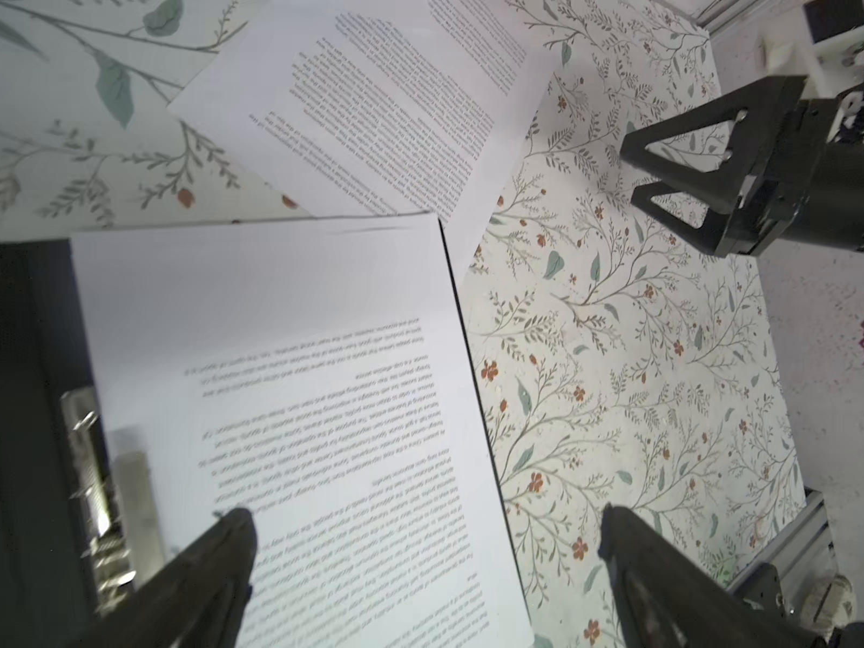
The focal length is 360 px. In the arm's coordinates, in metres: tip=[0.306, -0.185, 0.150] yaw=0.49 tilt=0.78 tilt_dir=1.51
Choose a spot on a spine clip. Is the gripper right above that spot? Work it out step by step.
Spine clip: pixel (93, 476)
Going straight down, the gripper lands at: (320, 451)
Error right in the image: about -0.103 m
Error up in the image: about -0.003 m
Image right, in the arm's axes = (cos(yaw), sin(yaw)) = (cos(0.49), sin(0.49)) = (0.882, 0.471)
Image up, in the arm's axes = (-sin(yaw), cos(yaw)) = (-0.471, 0.882)
Move = error right * image right + error up * image up = -0.103 * (0.882, 0.471) + (-0.003) * (-0.471, 0.882) = (-0.089, -0.051) m
Goal = tip + move = (0.306, -0.185) + (-0.089, -0.051) = (0.217, -0.236) m
Distance to move = sqrt((-0.089)^2 + (-0.051)^2) = 0.103 m
Lined up (within 0.02 m)? 0.103 >= 0.02, so no
